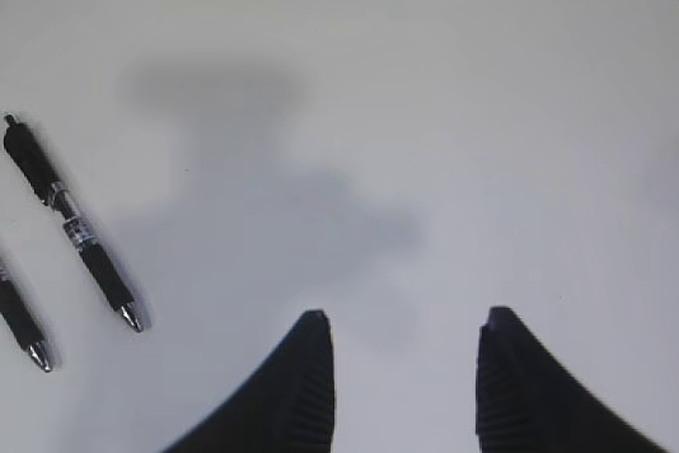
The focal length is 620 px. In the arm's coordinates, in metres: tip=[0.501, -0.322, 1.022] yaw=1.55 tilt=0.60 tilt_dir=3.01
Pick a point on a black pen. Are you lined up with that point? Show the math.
Black pen: at (20, 144)
Going straight down, the gripper lands at: (364, 310)
Error right in the picture ~ -0.192 m
Error up in the picture ~ 0.095 m
Picture right, in the arm's axes = (cos(yaw), sin(yaw)) = (cos(1.55), sin(1.55)) = (0.021, 1.000)
Picture up, in the arm's axes = (-sin(yaw), cos(yaw)) = (-1.000, 0.021)
Move = error right * picture right + error up * picture up = -0.192 * (0.021, 1.000) + 0.095 * (-1.000, 0.021) = (-0.099, -0.190) m
Target = tip + move = (0.501, -0.322) + (-0.099, -0.190) = (0.402, -0.512) m
Length of the move = sqrt((-0.099)**2 + (-0.190)**2) = 0.214 m
Lined up (within 0.02 m)? 0.214 >= 0.02, so no
